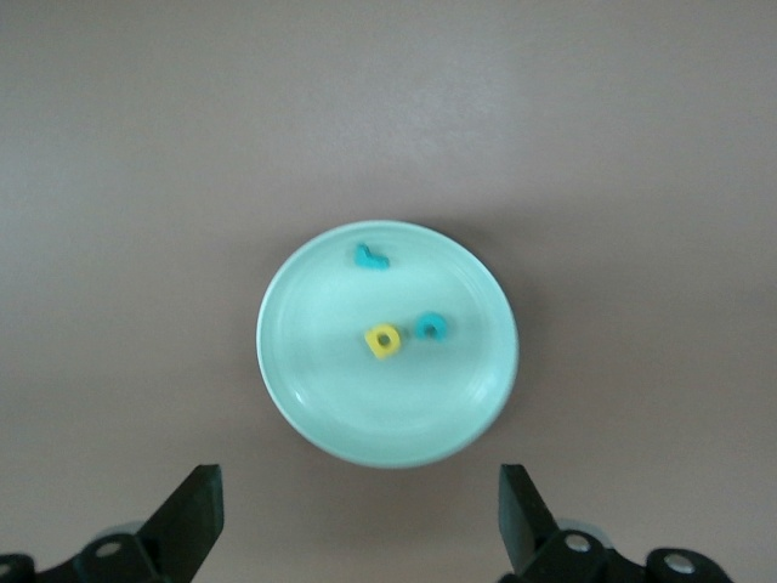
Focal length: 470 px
In reality, the green plate is 7.8 inches wide.
Judging by eye, the green plate is 15.2 inches from the camera.
